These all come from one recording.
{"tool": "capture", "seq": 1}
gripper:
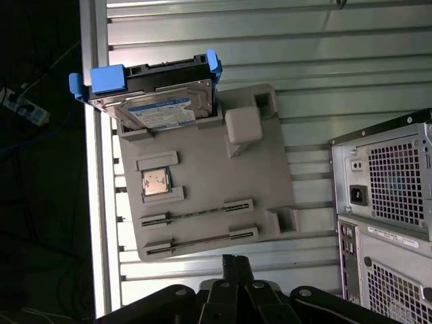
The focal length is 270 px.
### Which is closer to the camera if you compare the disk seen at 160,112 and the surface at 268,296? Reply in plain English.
Between the disk seen at 160,112 and the surface at 268,296, the one that comes first in depth is the surface at 268,296.

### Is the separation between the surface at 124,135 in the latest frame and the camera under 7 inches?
No

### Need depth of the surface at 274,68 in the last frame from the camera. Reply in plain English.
The depth at the surface at 274,68 in the last frame is 14.7 inches.

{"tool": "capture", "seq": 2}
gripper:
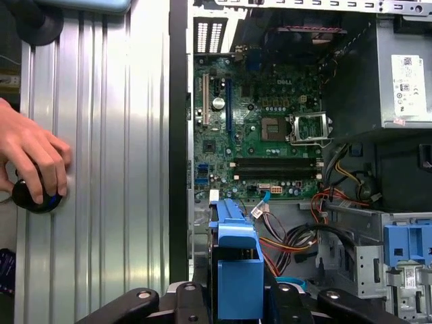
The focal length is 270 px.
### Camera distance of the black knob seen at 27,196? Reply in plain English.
The distance between the camera and the black knob seen at 27,196 comes out to 15.3 inches.

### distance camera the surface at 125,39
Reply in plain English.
The camera sees the surface at 125,39 at a depth of 18.4 inches.

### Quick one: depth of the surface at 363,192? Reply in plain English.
In camera coordinates, the surface at 363,192 has a depth of 18.6 inches.

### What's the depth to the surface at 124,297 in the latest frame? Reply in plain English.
From where the picture was taken, the surface at 124,297 in the latest frame is about 3.9 inches away.

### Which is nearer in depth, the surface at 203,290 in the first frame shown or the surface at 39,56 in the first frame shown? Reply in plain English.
Of the surface at 203,290 in the first frame shown and the surface at 39,56 in the first frame shown, the lower depth value goes to the surface at 203,290 in the first frame shown.

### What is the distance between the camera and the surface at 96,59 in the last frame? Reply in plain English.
Looking through the camera, the surface at 96,59 in the last frame is about 18.2 inches away.

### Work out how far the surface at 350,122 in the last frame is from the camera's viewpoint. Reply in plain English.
The distance between the lens and the surface at 350,122 in the last frame is 15.6 inches.

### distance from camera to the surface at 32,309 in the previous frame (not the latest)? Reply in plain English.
The range from the camera to the surface at 32,309 in the previous frame (not the latest) is 45.2 inches.

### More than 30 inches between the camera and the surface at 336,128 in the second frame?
No

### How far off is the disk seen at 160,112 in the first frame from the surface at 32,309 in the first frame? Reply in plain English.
Straight-line distance, the surface at 32,309 in the first frame to the disk seen at 160,112 in the first frame: 52.5 inches.

